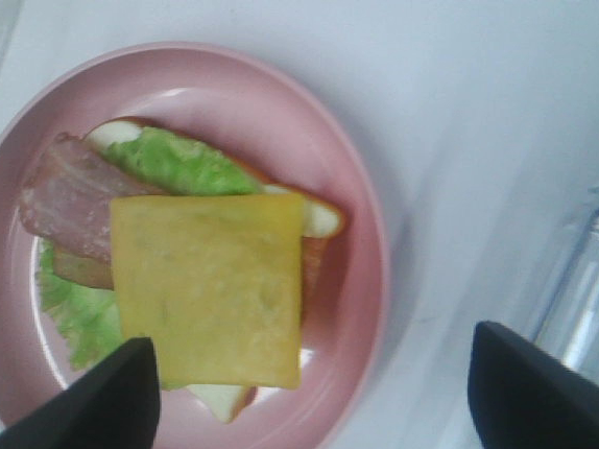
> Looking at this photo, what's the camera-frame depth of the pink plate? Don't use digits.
Twenty-four centimetres
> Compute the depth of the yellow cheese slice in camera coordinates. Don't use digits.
Twenty-two centimetres
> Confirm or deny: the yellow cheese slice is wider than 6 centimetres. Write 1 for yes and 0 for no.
1
